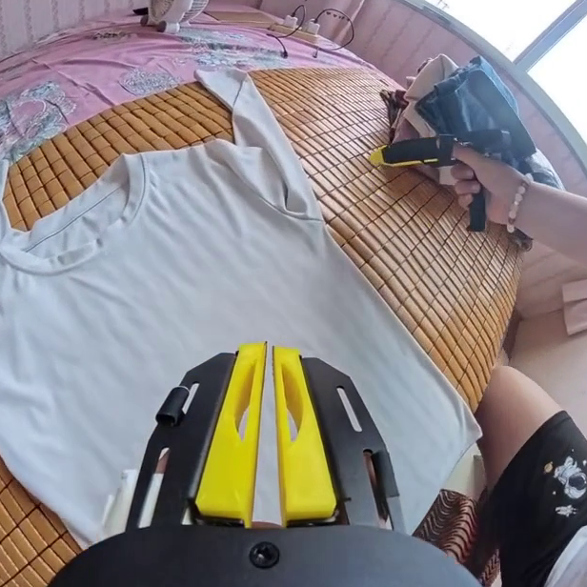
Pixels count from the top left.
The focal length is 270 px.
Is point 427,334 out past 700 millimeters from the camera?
no
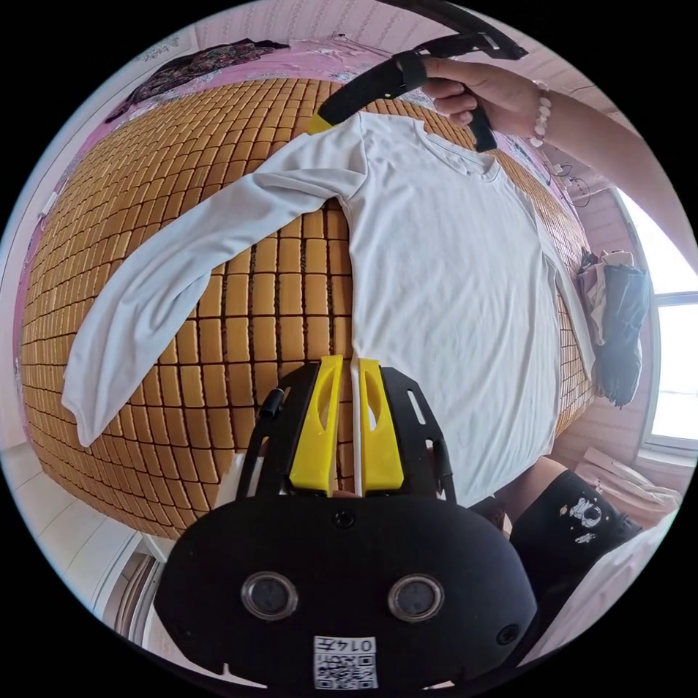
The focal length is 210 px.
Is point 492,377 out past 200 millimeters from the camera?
yes
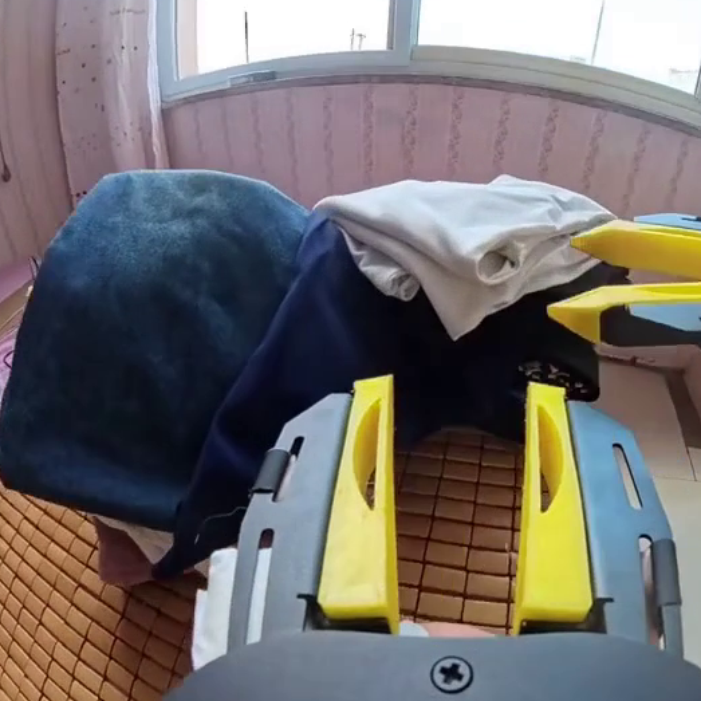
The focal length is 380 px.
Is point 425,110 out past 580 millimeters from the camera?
yes
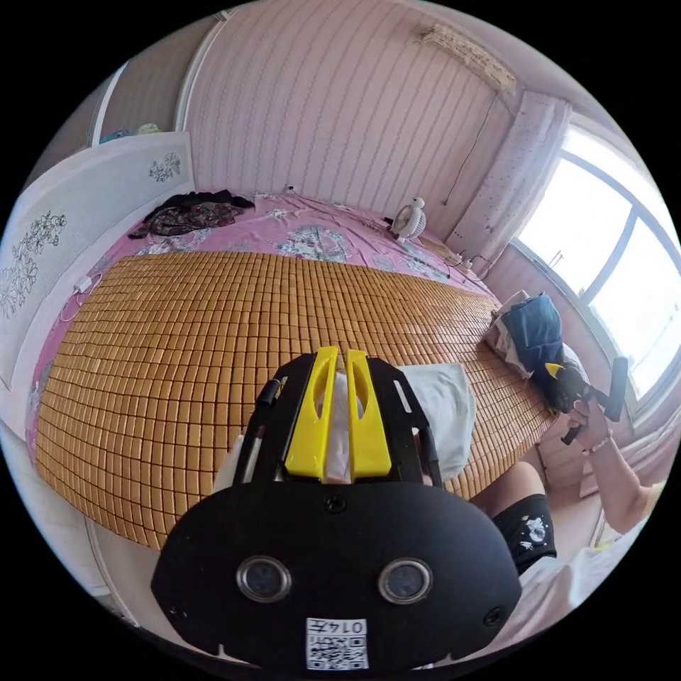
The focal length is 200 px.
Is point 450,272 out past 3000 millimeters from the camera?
no
